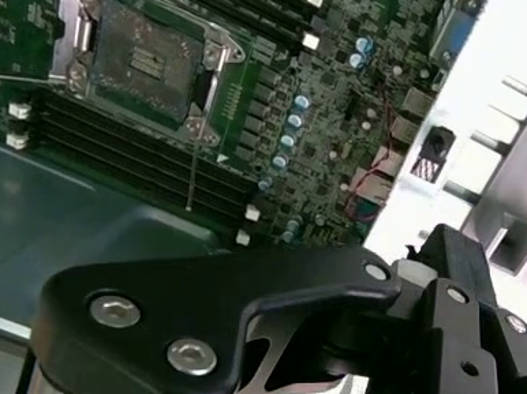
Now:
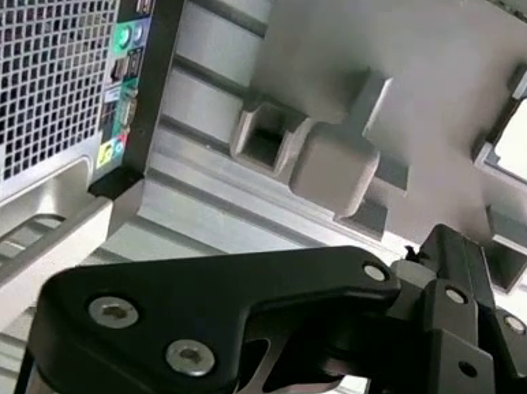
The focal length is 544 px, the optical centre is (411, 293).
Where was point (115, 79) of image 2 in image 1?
hidden
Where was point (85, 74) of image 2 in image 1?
hidden
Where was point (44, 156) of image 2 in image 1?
hidden
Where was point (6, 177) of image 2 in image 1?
hidden
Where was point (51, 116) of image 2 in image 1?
hidden
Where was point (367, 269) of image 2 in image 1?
on the gripper
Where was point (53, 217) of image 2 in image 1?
hidden
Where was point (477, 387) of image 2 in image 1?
on the gripper
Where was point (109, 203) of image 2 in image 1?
hidden
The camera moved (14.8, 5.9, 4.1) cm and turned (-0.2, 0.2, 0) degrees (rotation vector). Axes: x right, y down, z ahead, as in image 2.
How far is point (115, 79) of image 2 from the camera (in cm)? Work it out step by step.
In image 1: hidden, so can't triangulate
Estimated depth ≈ 29.0 cm
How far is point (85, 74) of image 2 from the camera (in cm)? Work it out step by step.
In image 1: hidden, so can't triangulate
Estimated depth ≈ 26.0 cm
